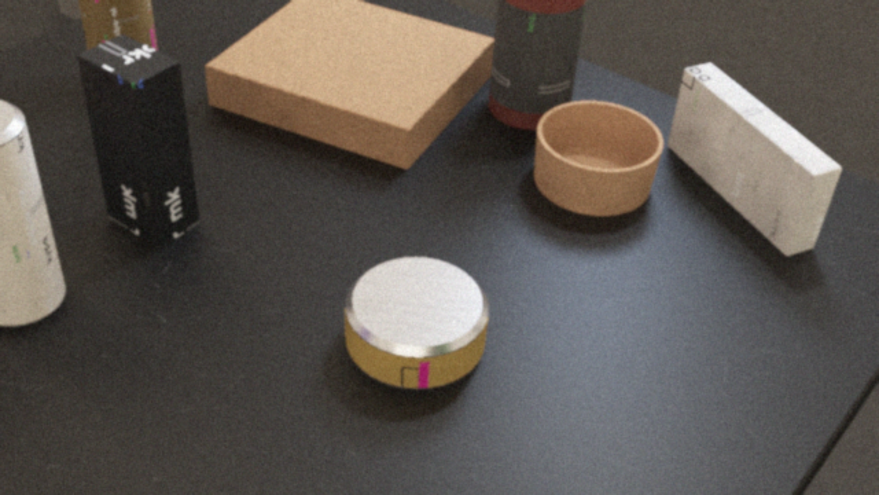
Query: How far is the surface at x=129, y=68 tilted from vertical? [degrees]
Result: 90
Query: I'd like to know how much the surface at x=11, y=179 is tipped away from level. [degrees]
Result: 90
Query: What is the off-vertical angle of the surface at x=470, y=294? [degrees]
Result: 90
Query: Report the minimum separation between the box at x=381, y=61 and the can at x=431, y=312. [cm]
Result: 13.5
